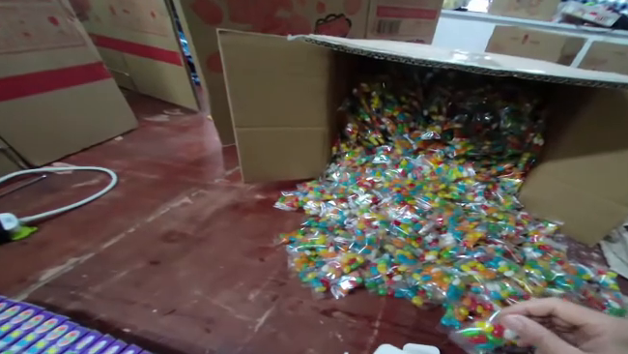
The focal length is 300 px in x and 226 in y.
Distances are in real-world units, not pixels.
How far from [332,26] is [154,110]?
2.179 feet

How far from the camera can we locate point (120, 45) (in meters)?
1.127

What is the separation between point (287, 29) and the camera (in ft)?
2.603

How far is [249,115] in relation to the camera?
536 mm

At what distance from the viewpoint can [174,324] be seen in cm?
38.6

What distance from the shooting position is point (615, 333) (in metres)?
0.157

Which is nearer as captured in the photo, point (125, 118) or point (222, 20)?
point (222, 20)

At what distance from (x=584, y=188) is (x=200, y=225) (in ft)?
2.180

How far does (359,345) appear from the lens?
0.339 meters

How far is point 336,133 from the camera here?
64.6cm

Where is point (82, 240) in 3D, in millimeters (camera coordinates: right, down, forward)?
(-362, 142, 546)

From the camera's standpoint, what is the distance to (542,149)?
1.674ft

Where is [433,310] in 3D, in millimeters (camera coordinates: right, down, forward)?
(169, 252, 376)

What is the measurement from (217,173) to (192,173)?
0.180 ft

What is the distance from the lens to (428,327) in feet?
1.160

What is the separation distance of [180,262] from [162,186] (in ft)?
0.904

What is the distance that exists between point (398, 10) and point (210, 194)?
0.809m

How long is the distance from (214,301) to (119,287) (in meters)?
0.135

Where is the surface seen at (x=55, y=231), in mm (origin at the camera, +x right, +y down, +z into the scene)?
(-413, 127, 570)
